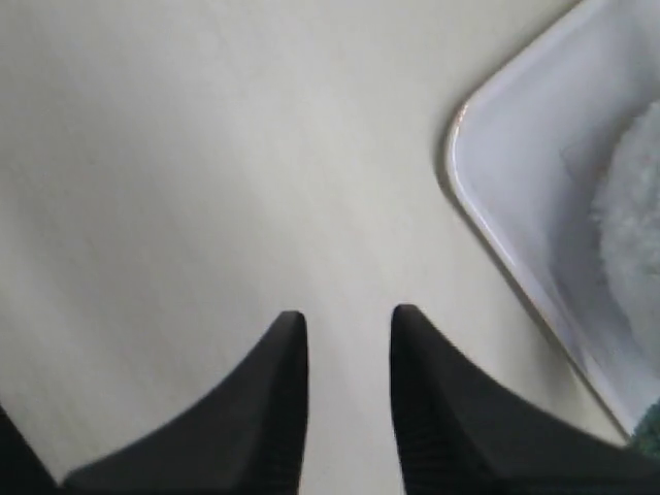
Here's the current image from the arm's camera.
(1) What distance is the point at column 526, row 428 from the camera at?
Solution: It's roughly 6.6 centimetres from the lens.
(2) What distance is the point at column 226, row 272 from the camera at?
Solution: It's roughly 20.5 centimetres from the lens.
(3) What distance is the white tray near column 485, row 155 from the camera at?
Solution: It's roughly 22.3 centimetres from the lens.
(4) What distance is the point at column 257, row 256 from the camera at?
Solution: It's roughly 20.7 centimetres from the lens.
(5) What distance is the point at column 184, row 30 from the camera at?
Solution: It's roughly 19.0 centimetres from the lens.
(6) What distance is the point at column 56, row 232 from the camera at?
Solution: It's roughly 18.9 centimetres from the lens.
